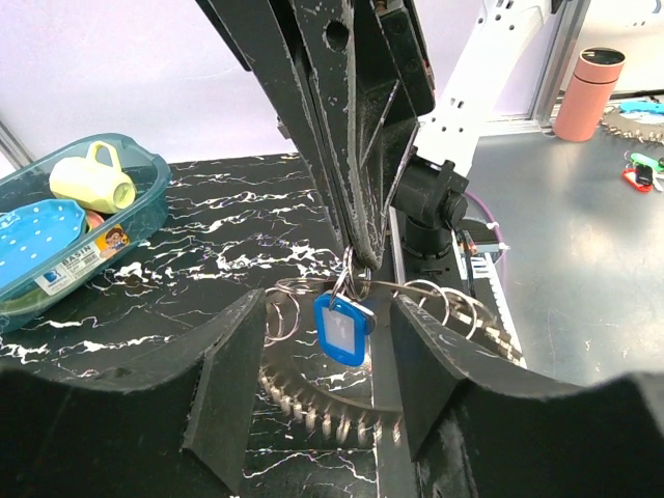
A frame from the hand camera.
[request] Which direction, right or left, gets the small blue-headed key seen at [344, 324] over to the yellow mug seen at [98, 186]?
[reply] left
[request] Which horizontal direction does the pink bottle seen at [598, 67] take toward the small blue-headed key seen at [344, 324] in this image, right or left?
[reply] left
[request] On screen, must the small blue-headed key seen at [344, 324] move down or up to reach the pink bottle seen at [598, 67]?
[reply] up
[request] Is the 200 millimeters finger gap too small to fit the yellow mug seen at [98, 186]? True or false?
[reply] false
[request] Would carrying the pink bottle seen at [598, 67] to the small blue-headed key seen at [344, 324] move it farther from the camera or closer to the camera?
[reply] closer
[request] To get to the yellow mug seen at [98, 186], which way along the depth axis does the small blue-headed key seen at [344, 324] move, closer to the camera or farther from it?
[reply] farther
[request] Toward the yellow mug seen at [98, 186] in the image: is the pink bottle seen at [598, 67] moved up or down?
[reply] down
